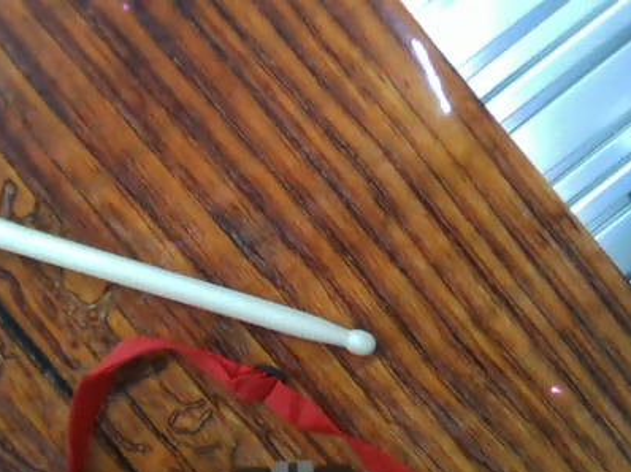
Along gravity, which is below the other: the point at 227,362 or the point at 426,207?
It's the point at 426,207.
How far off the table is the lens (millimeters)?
The camera is at 405 mm.
